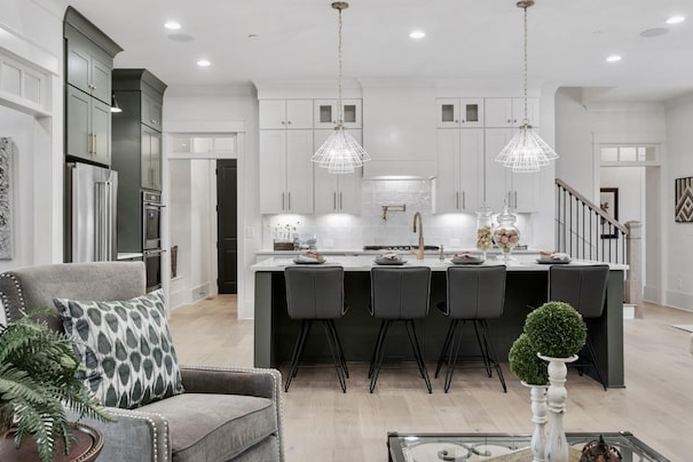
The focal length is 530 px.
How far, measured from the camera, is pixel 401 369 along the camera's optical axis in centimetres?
430

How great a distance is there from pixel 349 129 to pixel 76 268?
15.7ft

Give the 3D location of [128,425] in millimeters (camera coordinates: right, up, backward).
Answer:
(-659, -591, -1623)

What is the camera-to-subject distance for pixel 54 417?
1.13 m

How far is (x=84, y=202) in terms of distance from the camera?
463 centimetres

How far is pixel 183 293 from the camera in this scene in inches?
323

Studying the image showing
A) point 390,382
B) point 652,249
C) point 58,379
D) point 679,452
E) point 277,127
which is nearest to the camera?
point 58,379

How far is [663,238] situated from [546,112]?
2.84 meters

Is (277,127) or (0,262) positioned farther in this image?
(277,127)

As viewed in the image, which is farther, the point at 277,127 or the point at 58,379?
the point at 277,127

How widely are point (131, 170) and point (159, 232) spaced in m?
0.94

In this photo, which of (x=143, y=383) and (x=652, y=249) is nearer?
(x=143, y=383)

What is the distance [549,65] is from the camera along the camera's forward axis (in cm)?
601

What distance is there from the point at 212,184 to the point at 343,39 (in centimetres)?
518

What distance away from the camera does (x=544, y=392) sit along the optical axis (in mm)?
1497

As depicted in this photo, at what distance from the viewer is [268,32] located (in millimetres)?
4968

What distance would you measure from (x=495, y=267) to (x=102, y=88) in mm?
4079

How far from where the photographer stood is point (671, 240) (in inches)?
302

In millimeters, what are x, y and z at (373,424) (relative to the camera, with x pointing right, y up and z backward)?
(164, -1152, -3163)

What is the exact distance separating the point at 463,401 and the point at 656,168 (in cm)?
614

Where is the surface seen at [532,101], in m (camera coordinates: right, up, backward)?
(2.32, 1.62, -6.64)

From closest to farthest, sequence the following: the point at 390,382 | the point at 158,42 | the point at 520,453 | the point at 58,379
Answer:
the point at 58,379, the point at 520,453, the point at 390,382, the point at 158,42

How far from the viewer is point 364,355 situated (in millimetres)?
4345
